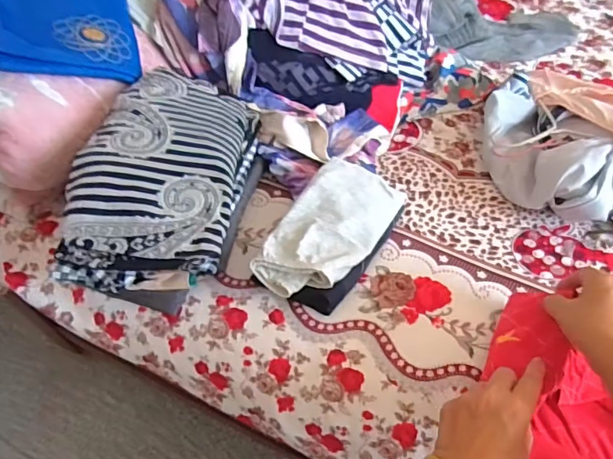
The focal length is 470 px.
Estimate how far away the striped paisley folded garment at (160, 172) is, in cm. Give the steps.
Endpoints: (187, 77), (122, 271)
True size ≈ 23.6 cm
Apparent size = √((187 - 122)² + (271 - 77)²) = 205 px
Distance = focal length · true size / apparent size = 470 · 23.6 / 205 = 54.1 cm
